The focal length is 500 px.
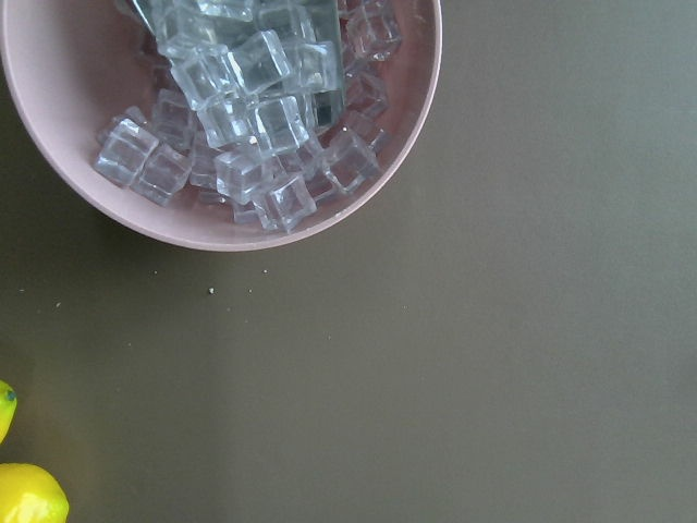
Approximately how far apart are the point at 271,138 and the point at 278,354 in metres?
0.155

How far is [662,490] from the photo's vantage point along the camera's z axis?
1.189ft

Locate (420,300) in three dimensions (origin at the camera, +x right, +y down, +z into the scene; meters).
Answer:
(0.048, 0.027, 0.343)

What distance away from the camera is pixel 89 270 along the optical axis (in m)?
0.328

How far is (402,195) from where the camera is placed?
1.103ft

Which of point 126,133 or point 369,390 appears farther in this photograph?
point 369,390

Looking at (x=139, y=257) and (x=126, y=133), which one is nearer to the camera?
(x=126, y=133)

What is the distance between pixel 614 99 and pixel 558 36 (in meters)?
0.057

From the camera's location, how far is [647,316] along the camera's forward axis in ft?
1.156

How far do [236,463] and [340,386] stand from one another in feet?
0.288

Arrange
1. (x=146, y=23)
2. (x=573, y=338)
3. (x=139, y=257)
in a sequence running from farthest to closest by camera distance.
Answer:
(x=573, y=338)
(x=139, y=257)
(x=146, y=23)

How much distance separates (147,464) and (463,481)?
217 millimetres

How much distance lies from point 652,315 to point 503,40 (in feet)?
0.707

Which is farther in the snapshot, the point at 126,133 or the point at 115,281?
the point at 115,281

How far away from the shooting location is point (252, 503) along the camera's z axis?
0.346 m

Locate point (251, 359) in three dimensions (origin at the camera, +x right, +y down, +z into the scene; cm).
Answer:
(-6.6, 6.7, 33.9)

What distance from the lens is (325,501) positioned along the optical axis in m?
0.349

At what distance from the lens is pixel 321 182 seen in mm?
263

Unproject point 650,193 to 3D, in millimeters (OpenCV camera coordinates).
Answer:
(207, -46, 346)

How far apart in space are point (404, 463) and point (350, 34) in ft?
0.915

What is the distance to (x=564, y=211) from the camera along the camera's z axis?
344 millimetres

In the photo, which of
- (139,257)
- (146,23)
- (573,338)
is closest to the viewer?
(146,23)

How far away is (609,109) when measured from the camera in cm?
34.0
